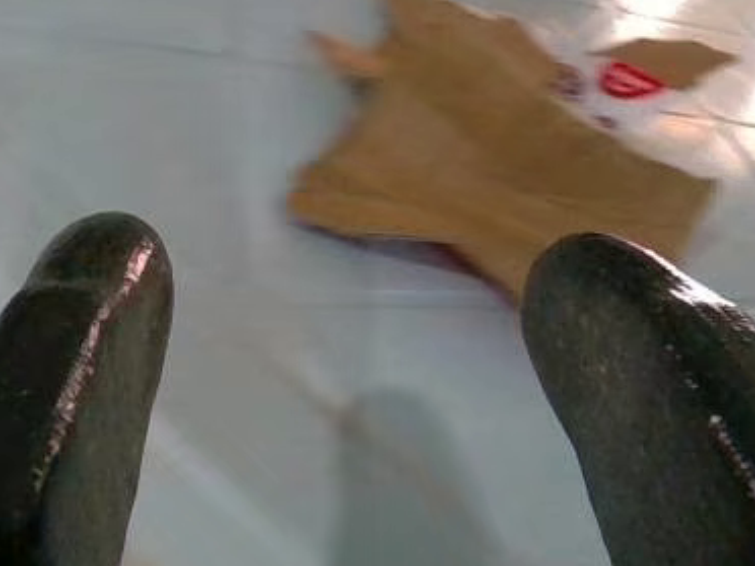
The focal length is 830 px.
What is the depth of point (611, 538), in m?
0.080
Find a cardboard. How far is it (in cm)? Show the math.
Location: (463, 157)
Edges: (364, 105), (696, 219)
Span in the image = √((696 − 364)² + (219 − 105)²) = 351 px
Physical span ≈ 10.5 cm
Distance from the camera = focal length × physical span / span in the image = 830 × 10.5 / 351 = 24.8 cm
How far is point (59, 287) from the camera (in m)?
0.079
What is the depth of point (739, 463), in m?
0.063
